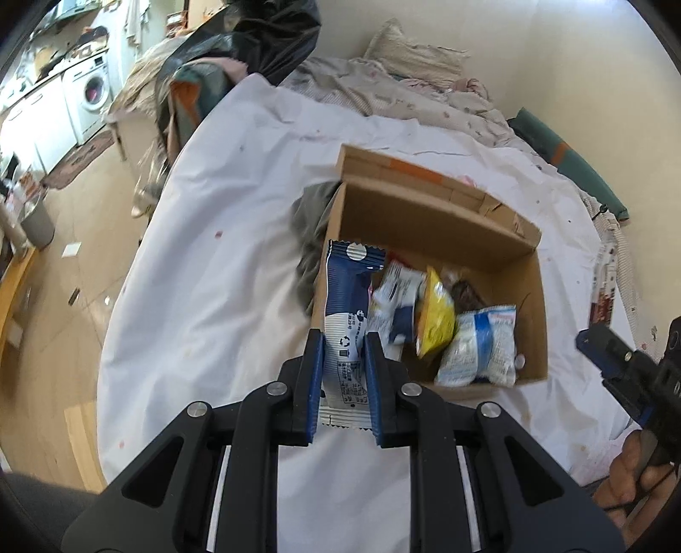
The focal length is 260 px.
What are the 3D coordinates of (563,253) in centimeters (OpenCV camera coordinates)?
(59.3, -5.2, 51.4)

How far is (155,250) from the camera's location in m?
0.28

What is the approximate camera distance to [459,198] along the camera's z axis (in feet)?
1.43

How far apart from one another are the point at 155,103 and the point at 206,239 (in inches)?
19.23

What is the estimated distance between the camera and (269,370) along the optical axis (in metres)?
0.26

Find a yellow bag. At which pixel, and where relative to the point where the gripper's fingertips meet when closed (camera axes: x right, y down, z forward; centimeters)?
(436, 317), offset (9.4, 0.9, 11.3)

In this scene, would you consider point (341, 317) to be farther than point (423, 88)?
No

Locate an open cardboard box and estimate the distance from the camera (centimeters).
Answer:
(430,213), 26.8 centimeters

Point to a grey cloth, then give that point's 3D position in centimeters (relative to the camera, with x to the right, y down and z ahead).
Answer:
[313,221], at (-3.7, -6.7, 34.2)

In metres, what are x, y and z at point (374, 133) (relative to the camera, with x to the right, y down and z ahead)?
(0.094, -0.399, 0.673)

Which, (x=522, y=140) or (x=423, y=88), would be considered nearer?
(x=522, y=140)

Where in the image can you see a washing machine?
[96, 92]

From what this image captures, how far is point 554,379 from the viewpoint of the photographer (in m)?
0.30

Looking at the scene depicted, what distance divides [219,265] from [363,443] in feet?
0.90

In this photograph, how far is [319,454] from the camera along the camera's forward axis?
22.0 centimetres

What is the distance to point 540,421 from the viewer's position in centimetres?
26.0

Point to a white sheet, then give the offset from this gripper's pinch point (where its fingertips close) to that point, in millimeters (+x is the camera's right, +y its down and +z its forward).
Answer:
(221, 255), offset (-158, -57, 191)

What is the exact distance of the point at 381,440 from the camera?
6.3cm

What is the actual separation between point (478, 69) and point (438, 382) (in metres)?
1.79

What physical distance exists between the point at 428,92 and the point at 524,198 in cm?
73.1

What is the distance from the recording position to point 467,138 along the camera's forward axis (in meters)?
0.73

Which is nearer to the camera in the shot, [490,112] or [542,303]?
[542,303]
